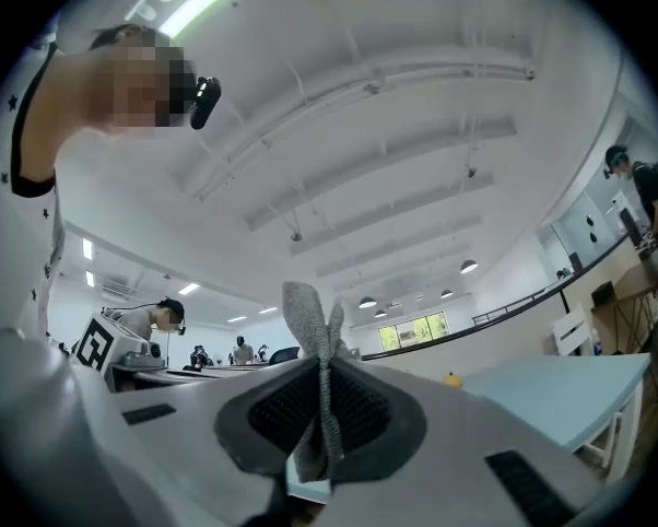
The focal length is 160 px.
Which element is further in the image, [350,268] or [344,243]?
[350,268]

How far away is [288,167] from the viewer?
2.295m

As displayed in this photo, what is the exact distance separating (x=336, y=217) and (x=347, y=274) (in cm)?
251.8

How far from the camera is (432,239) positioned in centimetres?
449.5

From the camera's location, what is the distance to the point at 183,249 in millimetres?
1893

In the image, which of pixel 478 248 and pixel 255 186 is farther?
pixel 478 248

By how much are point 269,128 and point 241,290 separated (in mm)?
2489

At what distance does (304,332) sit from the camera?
109 mm

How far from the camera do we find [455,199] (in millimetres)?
3352

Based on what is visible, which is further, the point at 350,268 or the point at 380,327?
the point at 380,327

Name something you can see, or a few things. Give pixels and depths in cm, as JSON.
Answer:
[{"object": "grey cloth", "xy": [319, 349], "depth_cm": 10.2}]

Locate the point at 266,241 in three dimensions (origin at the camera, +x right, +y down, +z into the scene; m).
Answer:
(-1.395, -0.508, 3.528)

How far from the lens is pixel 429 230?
4.393 meters

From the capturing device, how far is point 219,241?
2525mm

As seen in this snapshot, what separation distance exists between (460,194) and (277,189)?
13.012 feet

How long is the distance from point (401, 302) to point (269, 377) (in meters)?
6.727

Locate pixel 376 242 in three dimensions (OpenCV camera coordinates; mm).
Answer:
(1344, -610, 4568)

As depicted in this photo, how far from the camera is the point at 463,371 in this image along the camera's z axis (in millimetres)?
684
